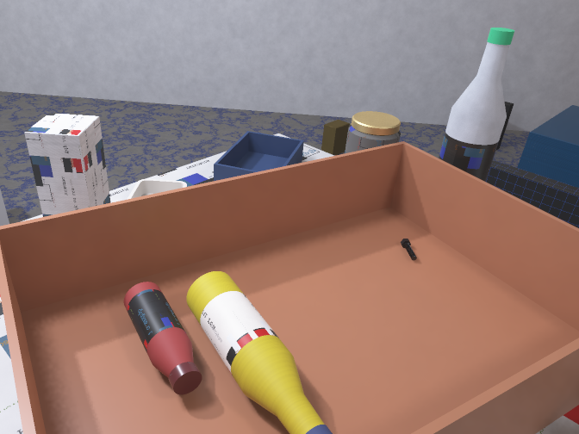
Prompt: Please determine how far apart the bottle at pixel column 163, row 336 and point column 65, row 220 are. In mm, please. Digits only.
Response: 178

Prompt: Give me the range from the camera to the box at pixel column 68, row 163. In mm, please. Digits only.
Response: 583

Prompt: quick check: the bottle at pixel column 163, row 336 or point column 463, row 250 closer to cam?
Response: bottle at pixel column 163, row 336

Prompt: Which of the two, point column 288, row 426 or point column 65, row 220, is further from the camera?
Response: point column 65, row 220

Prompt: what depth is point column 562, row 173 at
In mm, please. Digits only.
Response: 2494

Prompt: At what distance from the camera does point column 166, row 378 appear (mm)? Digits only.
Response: 493

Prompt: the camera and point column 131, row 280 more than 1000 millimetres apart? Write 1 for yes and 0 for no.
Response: 0

